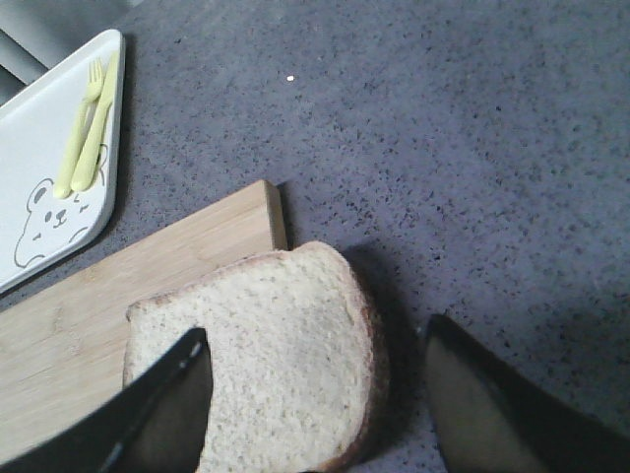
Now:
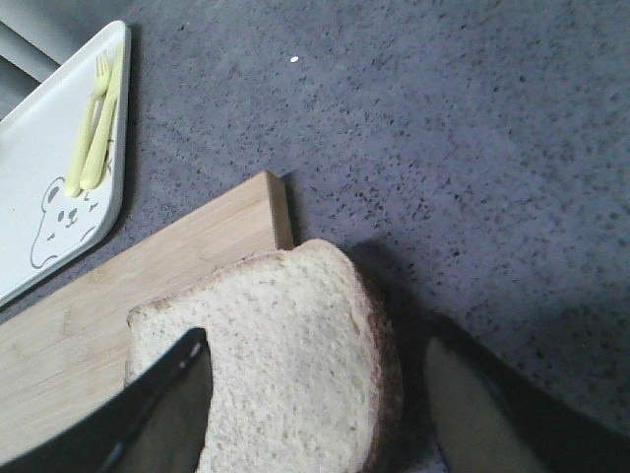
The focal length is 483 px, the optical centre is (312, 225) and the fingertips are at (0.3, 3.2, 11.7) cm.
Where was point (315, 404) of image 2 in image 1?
[312, 386]
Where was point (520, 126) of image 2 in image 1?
[496, 149]
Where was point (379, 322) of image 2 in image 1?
[371, 315]
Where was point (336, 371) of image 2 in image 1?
[331, 357]
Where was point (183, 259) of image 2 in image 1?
[180, 259]
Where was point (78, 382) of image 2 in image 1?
[70, 376]
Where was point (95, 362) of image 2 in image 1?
[89, 356]
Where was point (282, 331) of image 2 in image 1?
[281, 323]
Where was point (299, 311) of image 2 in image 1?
[298, 305]
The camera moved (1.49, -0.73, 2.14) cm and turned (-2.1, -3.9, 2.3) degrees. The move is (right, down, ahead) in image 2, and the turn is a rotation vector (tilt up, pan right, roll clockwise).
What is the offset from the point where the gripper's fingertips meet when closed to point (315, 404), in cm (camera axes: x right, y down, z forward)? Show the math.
Same point in image 1: (312, 386)
Lens distortion: small
Without the rotation = (312, 386) rotated by (2.1, 3.9, -2.3) degrees = (351, 366)
Disparity in y = 366 - 404 = -38 px
Pixels from centre = 366 - 225 = 141 px
Depth = (focal length × move down - pixels from centre × move ahead) / disparity = (483 × (-0.73) - 141 × 2.14) / (-38) = (-352.59 - 301.74) / (-38) = -654.33 / (-38) = 17.2 cm
Right of the camera = (x - centre x) × depth / focal length = (315 - 312) × 17.2 / 483 = 0.1 cm
Down from the camera = (y - centre y) × depth / focal length = (404 - 225) × 17.2 / 483 = 6.4 cm
From the fingertips = (right, down, depth) - fingertips = (0.1, 6.4, 17.2) - (0.3, 3.2, 11.7) = (-0.2, 3.2, 5.5) cm
If I closed now, would that point be between the fingertips? no
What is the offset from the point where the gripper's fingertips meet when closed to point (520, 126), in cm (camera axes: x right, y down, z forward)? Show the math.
Same point in image 1: (496, 149)
Lens distortion: small, but the shift is too small to rely on once the turn is undone
Estimated depth ≈ 20.9 cm
Right of the camera = (x - centre x) × depth / focal length = (520 - 312) × 20.9 / 483 = 9.0 cm
Down from the camera = (y - centre y) × depth / focal length = (126 - 225) × 20.9 / 483 = -4.3 cm
From the fingertips = (right, down, depth) - fingertips = (9.0, -4.3, 20.9) - (0.3, 3.2, 11.7) = (8.7, -7.5, 9.2) cm
If I closed now, would that point be between the fingertips? no
